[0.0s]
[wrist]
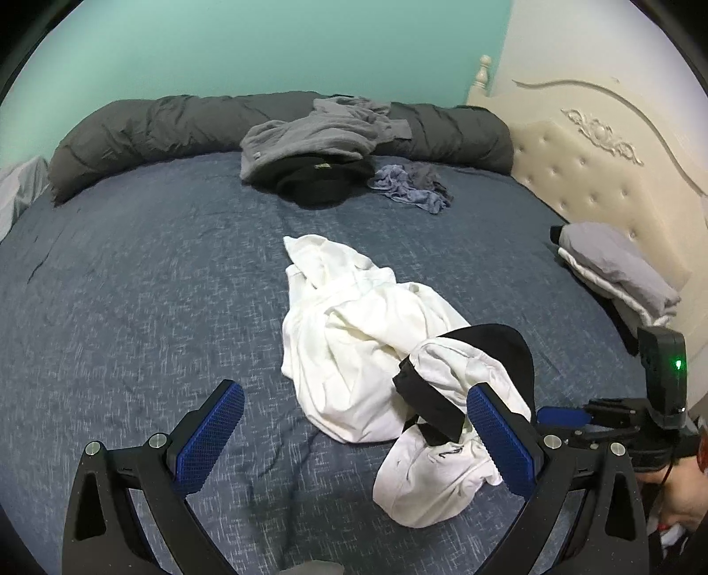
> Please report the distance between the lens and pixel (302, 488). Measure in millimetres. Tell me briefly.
Estimated at 192 mm.
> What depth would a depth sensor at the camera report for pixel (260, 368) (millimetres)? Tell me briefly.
Roughly 264 mm.
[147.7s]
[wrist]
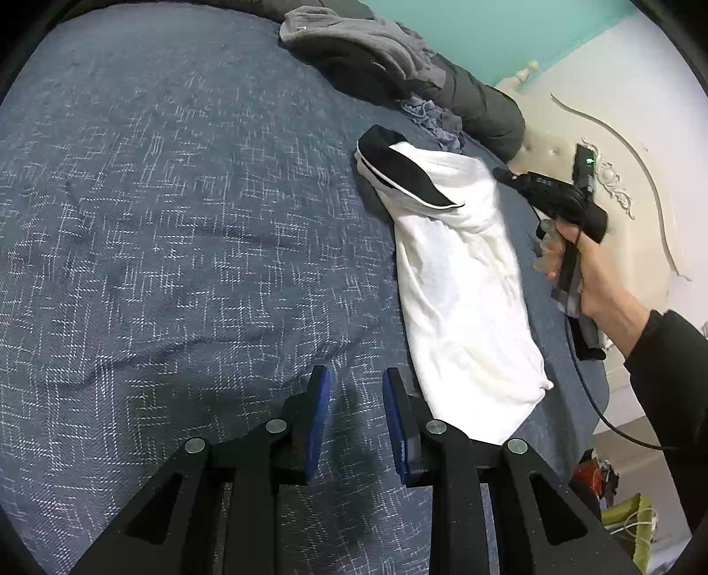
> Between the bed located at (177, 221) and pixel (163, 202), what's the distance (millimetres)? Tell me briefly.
That's roughly 17 mm.
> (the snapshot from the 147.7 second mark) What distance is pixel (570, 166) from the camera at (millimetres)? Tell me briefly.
Estimated at 759 mm.
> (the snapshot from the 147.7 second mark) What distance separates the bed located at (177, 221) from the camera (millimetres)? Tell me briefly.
It's roughly 129 mm from the lens.
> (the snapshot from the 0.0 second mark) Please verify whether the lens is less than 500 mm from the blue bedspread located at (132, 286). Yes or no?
yes
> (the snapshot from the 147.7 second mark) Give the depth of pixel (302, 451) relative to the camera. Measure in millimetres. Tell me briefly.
That's 71 mm.
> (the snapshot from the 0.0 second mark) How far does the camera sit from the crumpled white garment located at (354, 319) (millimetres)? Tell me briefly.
It's 247 mm away.
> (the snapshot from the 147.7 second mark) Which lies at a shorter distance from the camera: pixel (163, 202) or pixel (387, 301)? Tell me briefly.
The closer one is pixel (163, 202).
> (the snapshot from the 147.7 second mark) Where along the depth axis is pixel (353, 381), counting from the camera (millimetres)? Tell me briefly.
Estimated at 168 mm.
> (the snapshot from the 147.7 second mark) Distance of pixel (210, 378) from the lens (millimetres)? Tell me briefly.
113 mm or so.
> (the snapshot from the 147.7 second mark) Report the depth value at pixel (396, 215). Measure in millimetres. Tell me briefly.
Its depth is about 249 mm.
